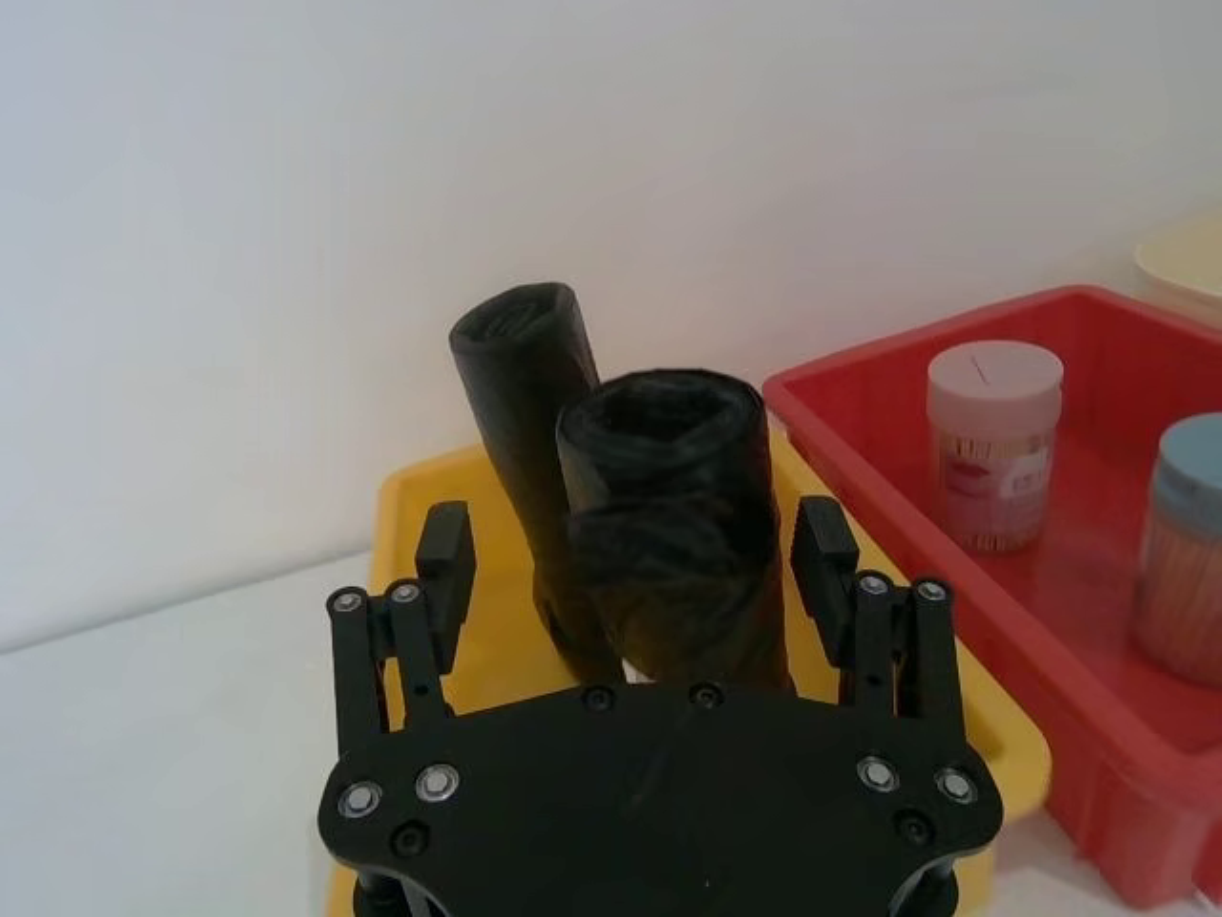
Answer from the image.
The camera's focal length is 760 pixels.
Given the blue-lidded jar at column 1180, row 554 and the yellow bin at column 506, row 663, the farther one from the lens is the yellow bin.
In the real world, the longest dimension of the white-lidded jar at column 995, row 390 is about 0.090m.
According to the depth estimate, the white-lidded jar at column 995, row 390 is 0.285m from the camera.
